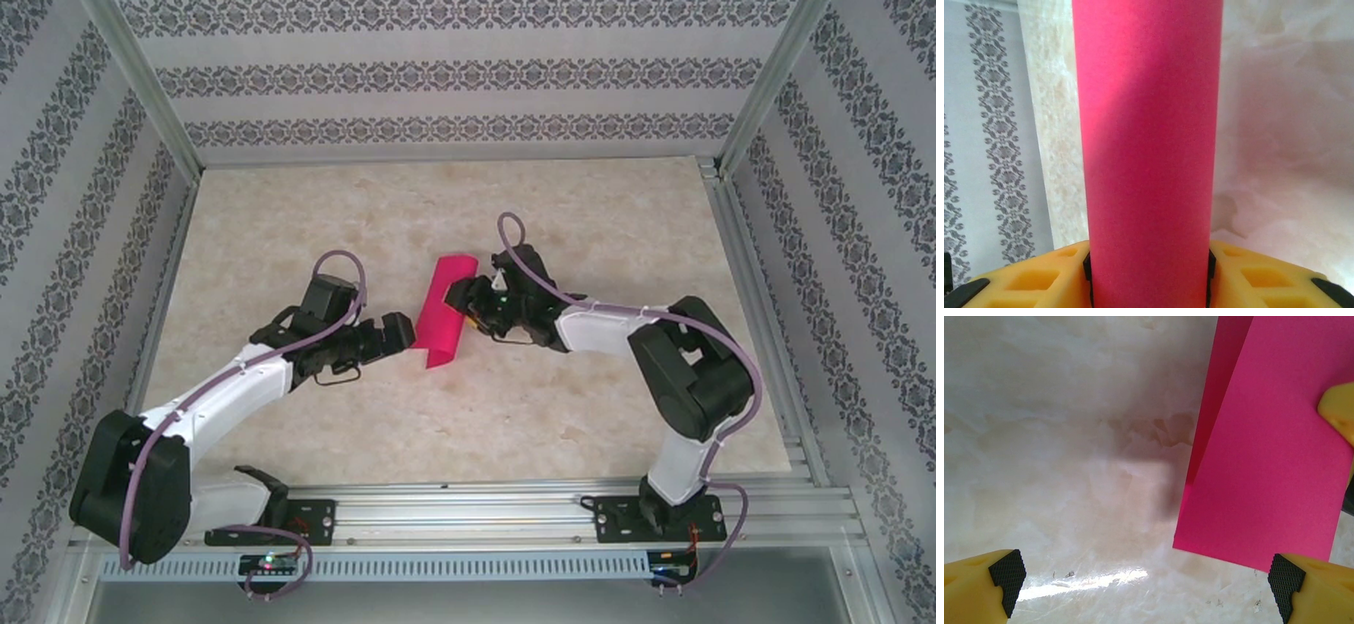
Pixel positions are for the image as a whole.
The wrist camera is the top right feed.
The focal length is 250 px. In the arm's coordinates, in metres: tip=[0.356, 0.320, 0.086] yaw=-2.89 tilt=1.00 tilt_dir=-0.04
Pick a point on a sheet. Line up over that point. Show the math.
Sheet: pixel (1149, 128)
Going straight down, the gripper lands at: (1265, 206)
Offset right in the image ≈ 0.016 m, after correcting for the viewing angle (in raw pixels, the point is left of the landing spot)
Offset up in the image ≈ 0.047 m
Image right, in the arm's axes = (cos(yaw), sin(yaw)) = (cos(-2.89), sin(-2.89)) = (-0.969, -0.249)
Image up, in the arm's axes = (-sin(yaw), cos(yaw)) = (0.249, -0.969)
Move = offset right · image right + offset up · image up = 0.016 · (-0.969, -0.249) + 0.047 · (0.249, -0.969) = (-0.004, -0.050) m
Goal = tip + move = (0.356, 0.320) + (-0.004, -0.050) = (0.352, 0.270) m
Length of the move = √((-0.004)² + (-0.050)²) = 0.050 m
Lined up to begin with (within 0.02 m)? 0.050 ≥ 0.02, so no
